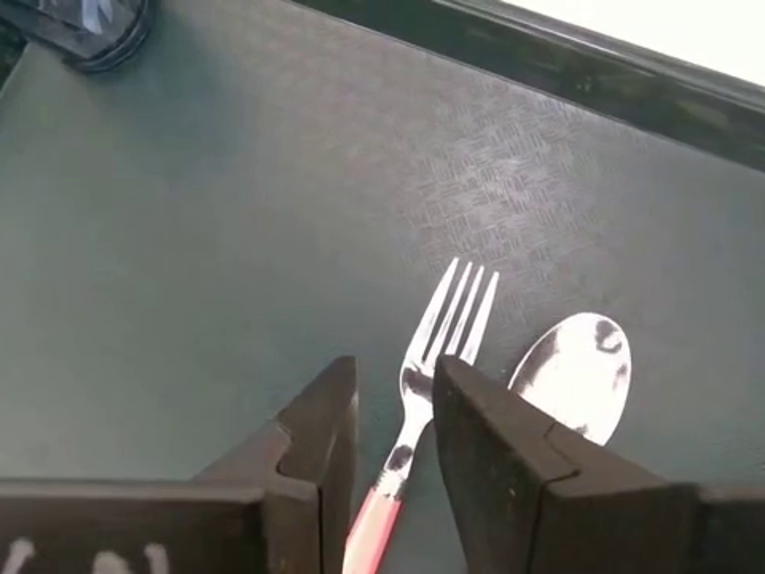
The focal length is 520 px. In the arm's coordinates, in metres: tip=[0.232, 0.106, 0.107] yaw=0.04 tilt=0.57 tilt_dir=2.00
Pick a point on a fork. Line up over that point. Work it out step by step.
Fork: pixel (445, 326)
Where the gripper would land: (434, 376)
Error right in the picture ~ 0.006 m
Error up in the picture ~ 0.022 m
Picture right, in the arm's axes = (cos(yaw), sin(yaw)) = (cos(0.04), sin(0.04)) = (0.999, 0.040)
Picture up, in the arm's axes = (-sin(yaw), cos(yaw)) = (-0.040, 0.999)
Move = error right * picture right + error up * picture up = 0.006 * (0.999, 0.040) + 0.022 * (-0.040, 0.999) = (0.005, 0.022) m
Goal = tip + move = (0.232, 0.106) + (0.005, 0.022) = (0.237, 0.128) m
Length of the move = sqrt(0.005**2 + 0.022**2) = 0.023 m
Lined up before moving (within 0.02 m)? 0.023 >= 0.02, so no
